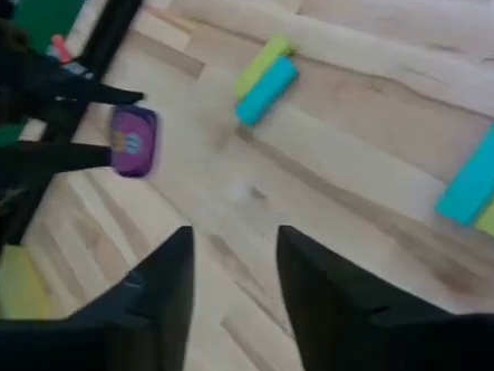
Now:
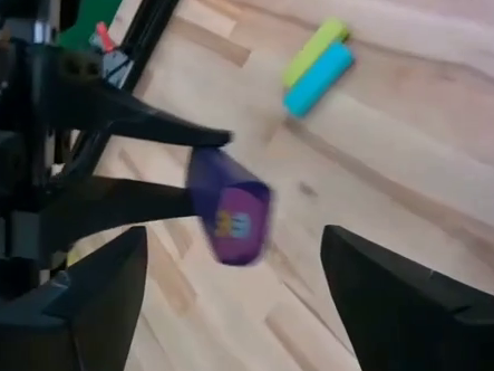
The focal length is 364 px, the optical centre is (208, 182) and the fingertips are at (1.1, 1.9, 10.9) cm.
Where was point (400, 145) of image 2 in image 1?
[340, 151]
